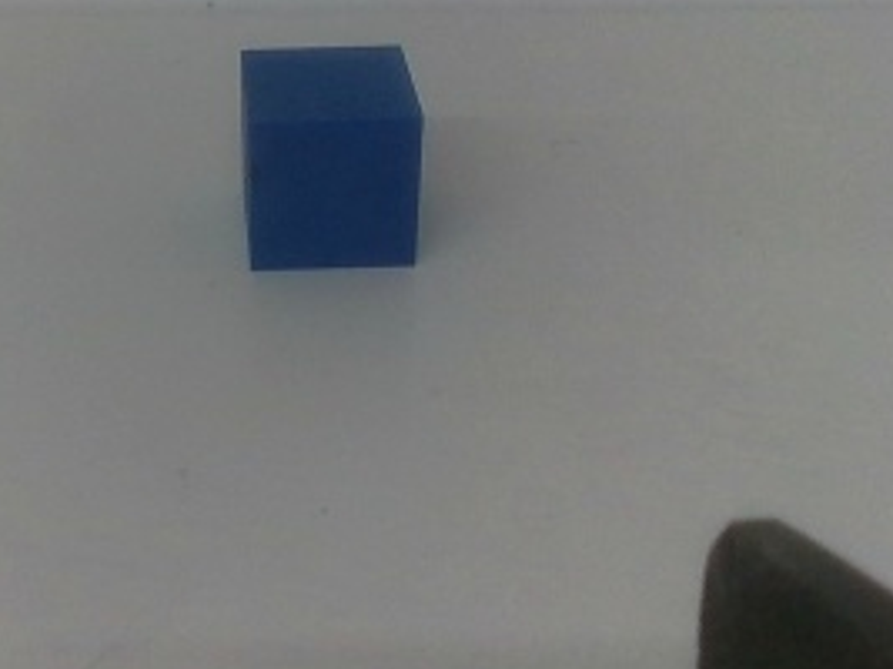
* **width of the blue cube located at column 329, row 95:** 5.0 cm.
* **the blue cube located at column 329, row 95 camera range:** 43.8 cm.
